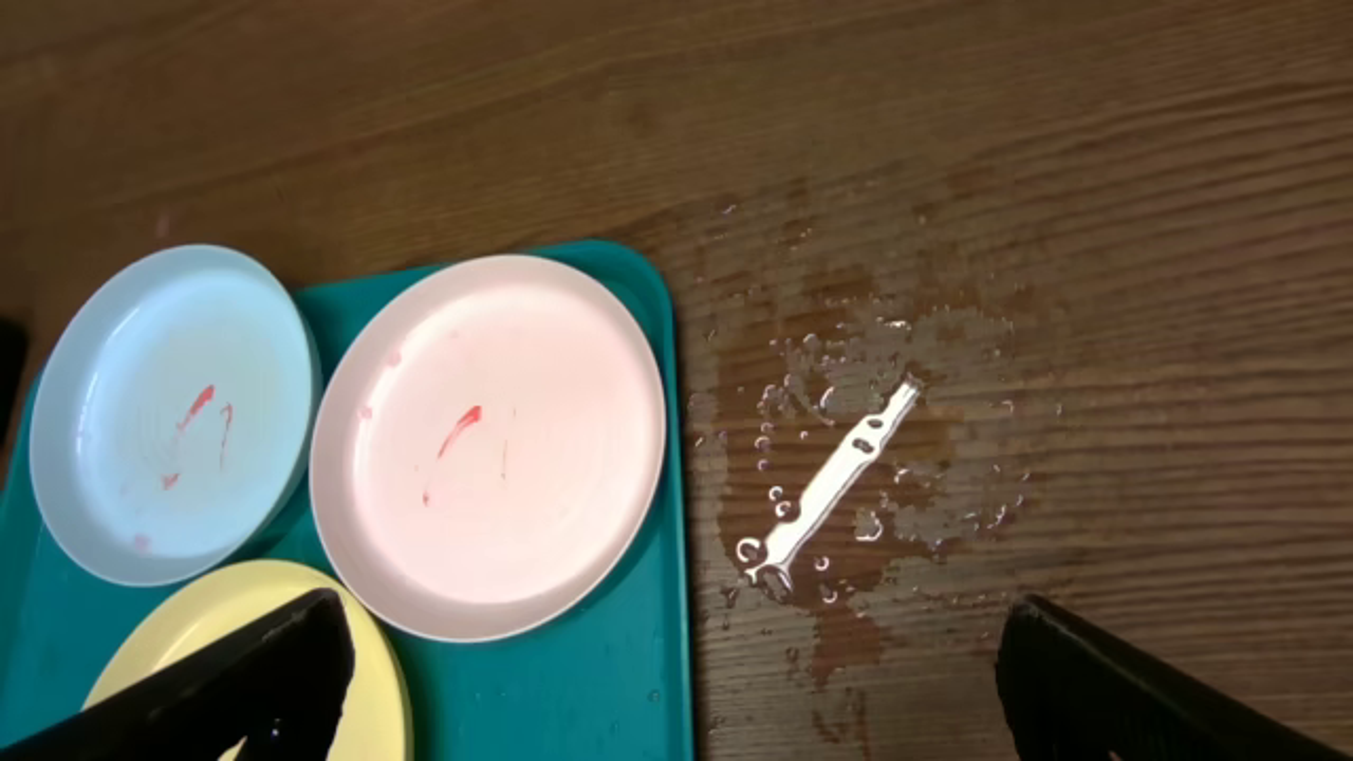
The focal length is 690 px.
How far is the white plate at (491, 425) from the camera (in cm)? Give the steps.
Physical size ≈ 18.5 cm
Opposite edges: (488, 258), (488, 639)
Size in pixels = 639 − 258 = 381 px
Depth = focal length × physical size / size in pixels = 690 × 18.5 / 381 = 33.5 cm
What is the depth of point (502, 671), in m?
0.312
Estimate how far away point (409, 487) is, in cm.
34.6
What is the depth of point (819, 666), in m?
0.285
